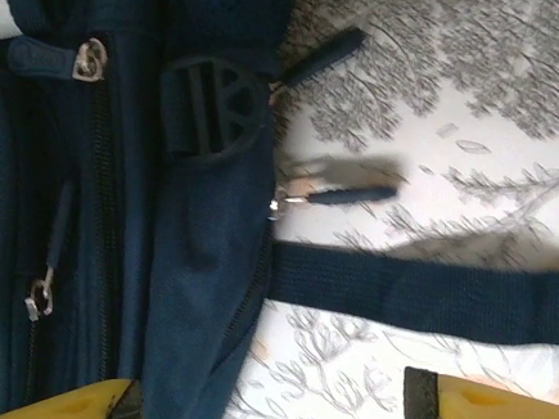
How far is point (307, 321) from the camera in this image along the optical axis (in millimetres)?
198

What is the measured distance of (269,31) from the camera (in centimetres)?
16.3

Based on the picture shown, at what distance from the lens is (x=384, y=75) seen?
0.172 meters

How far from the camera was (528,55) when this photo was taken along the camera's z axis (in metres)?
0.150

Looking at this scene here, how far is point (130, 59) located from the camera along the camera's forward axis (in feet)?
0.500

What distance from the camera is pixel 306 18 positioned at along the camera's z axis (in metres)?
0.182

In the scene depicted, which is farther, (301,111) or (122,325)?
(301,111)

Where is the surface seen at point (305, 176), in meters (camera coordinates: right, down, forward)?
(0.010, -0.012, 0.191)

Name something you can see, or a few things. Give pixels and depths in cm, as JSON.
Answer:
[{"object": "dark strap", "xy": [473, 297], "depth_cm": 16.2}, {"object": "table", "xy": [499, 55], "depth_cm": 15.4}]

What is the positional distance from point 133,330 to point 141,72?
8.2 centimetres

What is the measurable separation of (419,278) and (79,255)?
0.113 m

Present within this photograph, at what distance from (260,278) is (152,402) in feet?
0.187

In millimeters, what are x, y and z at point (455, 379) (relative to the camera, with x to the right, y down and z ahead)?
(30, 29, 86)

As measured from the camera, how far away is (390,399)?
0.186 metres

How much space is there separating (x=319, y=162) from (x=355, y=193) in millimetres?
19

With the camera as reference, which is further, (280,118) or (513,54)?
(280,118)

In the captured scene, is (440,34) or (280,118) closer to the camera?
(440,34)

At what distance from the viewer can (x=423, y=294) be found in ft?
0.562
